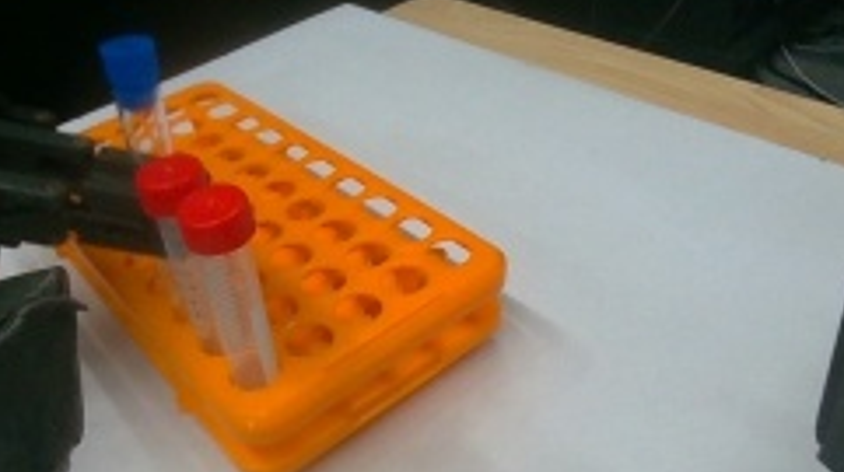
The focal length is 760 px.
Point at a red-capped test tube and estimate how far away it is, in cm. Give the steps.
Location: (215, 215)
Edges: (204, 293), (259, 280)
Span in the image = sqrt((259 - 204)**2 + (293 - 280)**2) = 57 px
Physical span ~ 1.6 cm
Depth = focal length * physical span / span in the image = 760 * 1.6 / 57 = 21.3 cm
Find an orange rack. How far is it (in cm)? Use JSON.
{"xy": [383, 281], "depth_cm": 29.0}
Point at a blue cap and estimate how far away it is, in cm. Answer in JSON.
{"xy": [131, 61], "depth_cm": 23.6}
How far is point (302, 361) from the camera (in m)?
0.262
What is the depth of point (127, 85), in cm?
23.9
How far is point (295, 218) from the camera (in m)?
0.340
